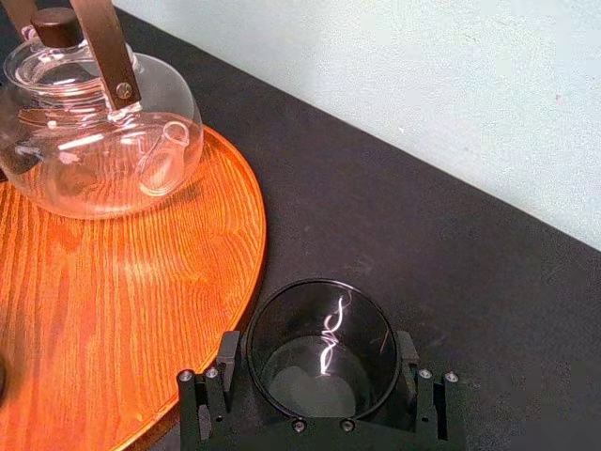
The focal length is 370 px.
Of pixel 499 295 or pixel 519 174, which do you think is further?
pixel 519 174

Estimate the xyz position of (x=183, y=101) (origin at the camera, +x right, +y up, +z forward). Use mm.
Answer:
(-87, 95, 269)

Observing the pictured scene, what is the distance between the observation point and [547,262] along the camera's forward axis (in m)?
0.264

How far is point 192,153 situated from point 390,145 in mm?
187

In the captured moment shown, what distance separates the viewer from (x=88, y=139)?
230 millimetres

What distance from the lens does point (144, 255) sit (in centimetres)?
25.7

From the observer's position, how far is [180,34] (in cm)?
51.0

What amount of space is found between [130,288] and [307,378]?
130 mm

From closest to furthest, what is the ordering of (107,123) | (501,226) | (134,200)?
1. (107,123)
2. (134,200)
3. (501,226)

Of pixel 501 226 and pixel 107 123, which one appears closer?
pixel 107 123

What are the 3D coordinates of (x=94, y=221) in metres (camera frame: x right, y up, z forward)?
(-0.157, 0.008, 0.277)

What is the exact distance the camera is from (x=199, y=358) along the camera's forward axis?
209mm

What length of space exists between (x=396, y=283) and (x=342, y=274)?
37mm

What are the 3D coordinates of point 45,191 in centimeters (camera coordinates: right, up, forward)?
(-17.4, 2.7, 24.7)

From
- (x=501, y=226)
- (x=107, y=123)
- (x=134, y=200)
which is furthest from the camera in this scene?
(x=501, y=226)

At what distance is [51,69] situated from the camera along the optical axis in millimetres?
233

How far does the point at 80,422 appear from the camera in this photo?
18.5 cm

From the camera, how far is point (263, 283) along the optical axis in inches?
9.74

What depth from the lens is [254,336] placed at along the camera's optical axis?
0.174 m

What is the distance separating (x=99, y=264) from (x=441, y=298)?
23.1 cm

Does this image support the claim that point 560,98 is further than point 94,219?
No

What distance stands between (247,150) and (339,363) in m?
0.220

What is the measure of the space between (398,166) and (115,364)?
26.6 cm
